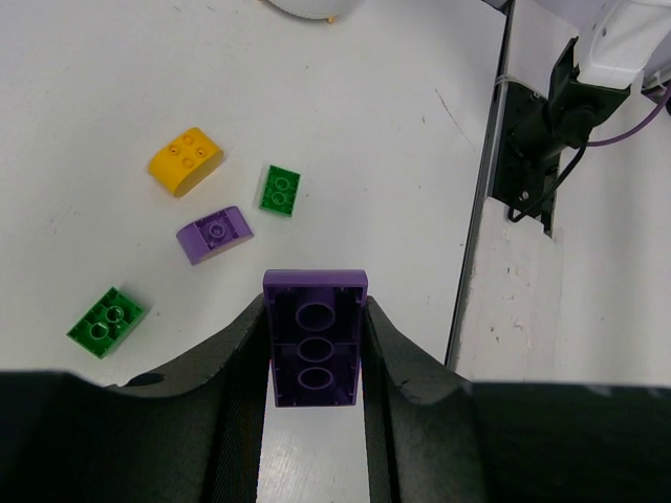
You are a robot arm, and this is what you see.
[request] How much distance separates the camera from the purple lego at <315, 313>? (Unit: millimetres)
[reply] 135 mm
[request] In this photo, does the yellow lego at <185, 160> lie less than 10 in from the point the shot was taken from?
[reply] no
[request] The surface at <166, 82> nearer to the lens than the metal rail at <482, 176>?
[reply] yes
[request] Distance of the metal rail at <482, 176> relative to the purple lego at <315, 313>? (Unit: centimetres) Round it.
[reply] 45 cm
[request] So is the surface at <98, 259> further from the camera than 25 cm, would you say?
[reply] yes
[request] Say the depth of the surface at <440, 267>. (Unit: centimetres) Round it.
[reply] 46 cm
